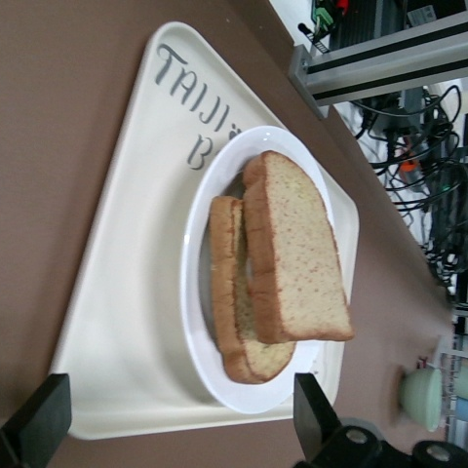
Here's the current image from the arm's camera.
I need to know whether the tray located at (121, 293) is less than 4 cm from the hand's fingertips. Answer yes or no.

No

I need to know whether the top slice located at (296, 254) is less than 6 cm from the hand's fingertips. Answer yes or no.

No

I need to know whether the plate located at (196, 293) is less than 26 cm from the hand's fingertips. Answer yes or no.

Yes

